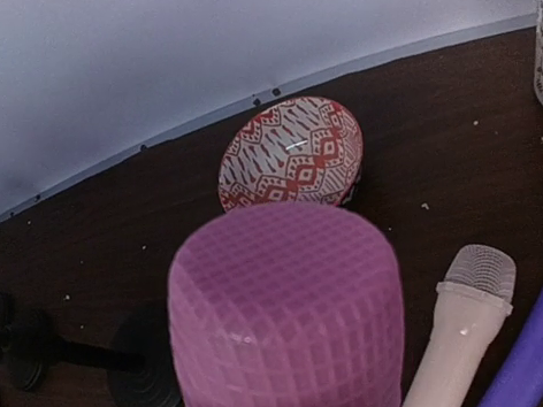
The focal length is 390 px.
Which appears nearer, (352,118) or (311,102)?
(352,118)

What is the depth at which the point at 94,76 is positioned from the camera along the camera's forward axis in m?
0.409

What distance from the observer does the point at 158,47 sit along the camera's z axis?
38.3 centimetres

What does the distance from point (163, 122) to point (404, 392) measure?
41.0cm

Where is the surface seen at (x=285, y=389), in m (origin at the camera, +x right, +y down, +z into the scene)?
(0.002, 0.024, 0.047)

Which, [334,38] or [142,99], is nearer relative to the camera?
[334,38]

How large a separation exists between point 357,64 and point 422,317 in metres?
0.269

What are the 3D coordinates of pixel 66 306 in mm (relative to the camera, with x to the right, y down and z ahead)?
(-252, 123, 422)

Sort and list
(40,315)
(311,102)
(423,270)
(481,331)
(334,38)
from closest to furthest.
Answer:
(481,331) < (423,270) < (311,102) < (334,38) < (40,315)

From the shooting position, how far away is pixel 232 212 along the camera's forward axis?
0.068 metres

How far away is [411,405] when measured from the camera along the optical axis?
0.647ft

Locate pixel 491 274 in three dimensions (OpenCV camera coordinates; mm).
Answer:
(125, 39, 195)

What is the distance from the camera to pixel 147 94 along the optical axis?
1.448ft

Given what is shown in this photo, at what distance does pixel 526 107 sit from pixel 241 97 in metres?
0.307

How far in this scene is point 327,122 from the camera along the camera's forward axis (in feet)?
1.008

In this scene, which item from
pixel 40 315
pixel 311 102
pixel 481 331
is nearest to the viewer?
pixel 481 331

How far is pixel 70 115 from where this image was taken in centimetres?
46.1

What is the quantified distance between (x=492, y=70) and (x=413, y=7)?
100mm

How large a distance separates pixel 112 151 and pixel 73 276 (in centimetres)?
18.9

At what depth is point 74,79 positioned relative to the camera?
41.1 centimetres

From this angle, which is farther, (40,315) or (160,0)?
(40,315)

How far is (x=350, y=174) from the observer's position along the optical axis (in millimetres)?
298

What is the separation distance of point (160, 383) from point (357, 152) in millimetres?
241
